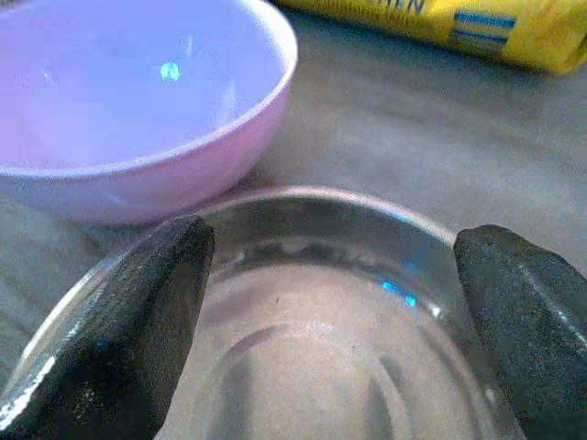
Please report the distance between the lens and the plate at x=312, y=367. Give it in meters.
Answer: ~0.121 meters
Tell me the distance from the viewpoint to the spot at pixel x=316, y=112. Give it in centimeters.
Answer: ~21.9 centimeters
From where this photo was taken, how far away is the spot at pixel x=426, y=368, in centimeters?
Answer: ~11.7 centimeters
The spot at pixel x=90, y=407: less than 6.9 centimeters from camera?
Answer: yes
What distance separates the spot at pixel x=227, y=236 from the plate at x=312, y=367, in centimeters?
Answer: ~5.5 centimeters
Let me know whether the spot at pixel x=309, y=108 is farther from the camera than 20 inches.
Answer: no
